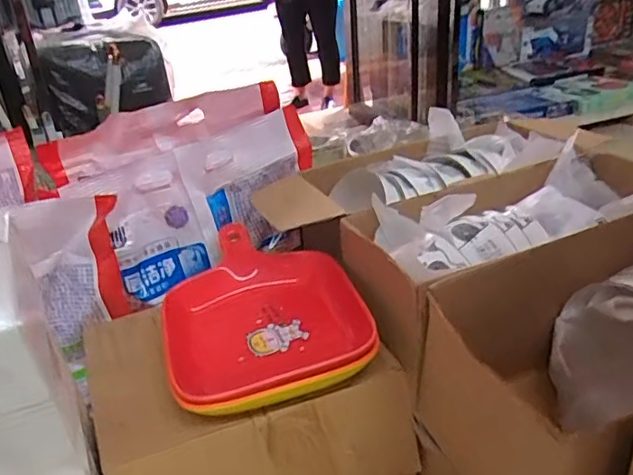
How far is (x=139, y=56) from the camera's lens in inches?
74.62

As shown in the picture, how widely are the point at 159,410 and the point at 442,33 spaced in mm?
2192

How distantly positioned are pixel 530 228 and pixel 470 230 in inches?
1.96

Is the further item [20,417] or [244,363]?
[244,363]

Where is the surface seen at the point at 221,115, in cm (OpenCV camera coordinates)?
(-11.4, -14.7, 67.9)

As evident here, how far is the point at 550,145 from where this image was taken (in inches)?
21.46

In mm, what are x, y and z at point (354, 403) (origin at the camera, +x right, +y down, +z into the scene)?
(28, 124, 430)

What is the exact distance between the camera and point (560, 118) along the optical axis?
2519 millimetres

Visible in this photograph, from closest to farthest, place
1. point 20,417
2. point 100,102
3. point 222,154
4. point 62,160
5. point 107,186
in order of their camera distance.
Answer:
point 20,417
point 107,186
point 222,154
point 62,160
point 100,102

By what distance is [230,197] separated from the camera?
0.573 m

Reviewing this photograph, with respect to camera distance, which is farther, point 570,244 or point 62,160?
point 62,160

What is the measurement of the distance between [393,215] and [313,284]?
0.091m

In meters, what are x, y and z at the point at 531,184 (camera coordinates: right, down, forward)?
(0.201, -0.050, 0.552)

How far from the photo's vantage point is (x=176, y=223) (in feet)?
1.793

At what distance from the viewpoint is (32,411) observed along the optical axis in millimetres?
279

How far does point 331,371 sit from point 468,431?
0.095 metres

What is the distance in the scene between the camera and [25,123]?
1737mm

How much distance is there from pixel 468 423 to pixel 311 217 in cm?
20.8

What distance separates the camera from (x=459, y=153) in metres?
0.611

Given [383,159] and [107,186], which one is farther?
[383,159]

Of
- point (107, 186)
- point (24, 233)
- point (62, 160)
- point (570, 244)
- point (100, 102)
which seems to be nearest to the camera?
point (570, 244)

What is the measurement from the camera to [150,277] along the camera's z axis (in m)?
0.544

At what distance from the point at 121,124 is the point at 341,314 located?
1.198 feet
